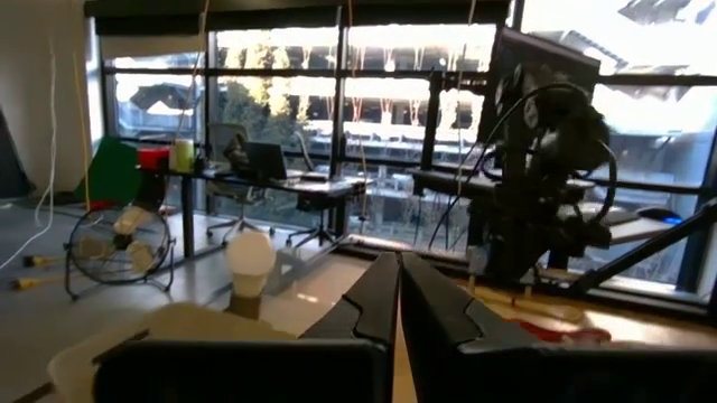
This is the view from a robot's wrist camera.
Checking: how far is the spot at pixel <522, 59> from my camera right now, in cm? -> 112.2 cm
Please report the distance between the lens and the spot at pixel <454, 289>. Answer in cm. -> 7.9 cm
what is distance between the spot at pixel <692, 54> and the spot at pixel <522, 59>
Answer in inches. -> 98.6 in
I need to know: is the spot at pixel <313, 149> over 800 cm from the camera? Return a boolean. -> false
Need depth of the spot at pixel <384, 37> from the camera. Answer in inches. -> 129.6 in
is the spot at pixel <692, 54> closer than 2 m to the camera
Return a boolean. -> false
